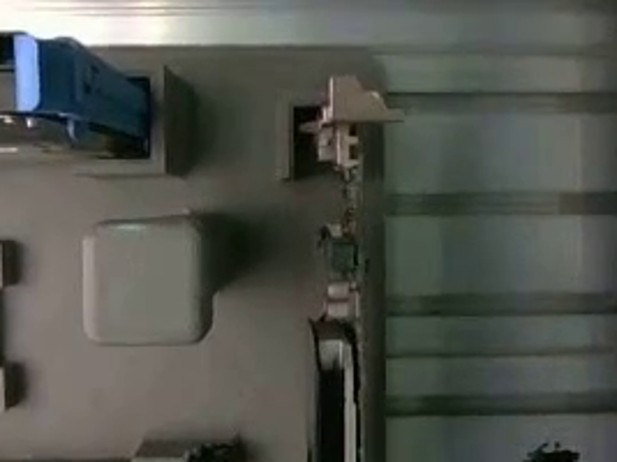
What's the depth to pixel (511, 174)?
[A] 172 millimeters
[B] 83 millimeters
[C] 355 millimeters
[C] 355 millimeters
Along the viewing direction, how far away is pixel (47, 333)?
[A] 81 millimeters
[B] 355 millimeters
[C] 740 millimeters
[D] 170 millimeters
[B] 355 millimeters
what is distance of pixel (151, 456) to the camera
[A] 161 millimeters
[B] 697 millimeters
[C] 1449 millimeters
[D] 335 millimeters
[D] 335 millimeters
Is pixel (283, 162) set back farther from the camera than pixel (516, 373)?
[A] Yes
[B] No
[B] No
How far is pixel (38, 28) away from pixel (151, 456)?
[A] 102 millimeters
[B] 170 millimeters
[B] 170 millimeters
How far off is pixel (38, 28) from whoever took this picture?
[A] 357 millimeters
[B] 92 millimeters
[C] 181 millimeters
[A] 357 millimeters
From this vantage point, how far off is pixel (253, 449)?
[A] 741 millimeters
[B] 357 millimeters
[B] 357 millimeters
